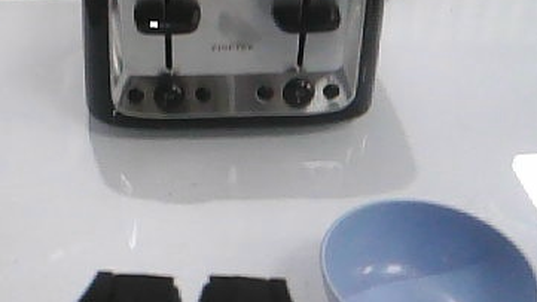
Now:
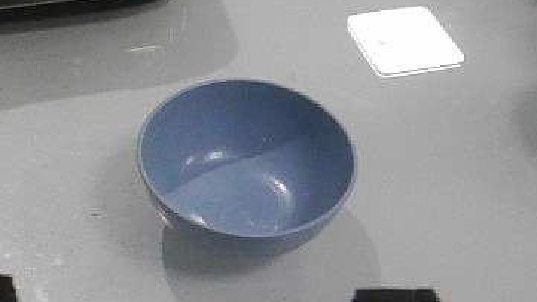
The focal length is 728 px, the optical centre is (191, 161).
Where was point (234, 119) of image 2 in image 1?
[413, 238]
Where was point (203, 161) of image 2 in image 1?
[381, 273]
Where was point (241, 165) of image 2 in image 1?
[419, 282]
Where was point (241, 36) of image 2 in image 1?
[421, 162]
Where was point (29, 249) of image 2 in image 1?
out of view
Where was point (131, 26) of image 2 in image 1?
[315, 142]
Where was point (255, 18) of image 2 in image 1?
[435, 147]
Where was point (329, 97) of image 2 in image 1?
[509, 229]
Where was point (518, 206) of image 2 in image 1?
out of view
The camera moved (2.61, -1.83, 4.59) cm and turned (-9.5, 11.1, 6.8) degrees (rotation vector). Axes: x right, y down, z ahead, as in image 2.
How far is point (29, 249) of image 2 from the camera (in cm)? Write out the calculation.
Match in image 1: out of view, so can't triangulate
Depth ≈ 46.1 cm
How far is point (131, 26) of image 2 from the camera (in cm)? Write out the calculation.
Match in image 1: (315, 142)
Lens distortion: small
Without the rotation = (315, 142) rotated by (9.5, -11.1, -6.8) degrees = (163, 14)
Shift in x = 163 - 131 = 32 px
Pixels from centre = 163 - 191 = -28 px
Depth = (focal length * move right - pixels from centre * move ahead) / shift = (728 * 2.61 - (-28) * 4.59) / 32 = (1900.08 - (-128.52)) / 32 = 2028.6 / 32 = 63.4 cm
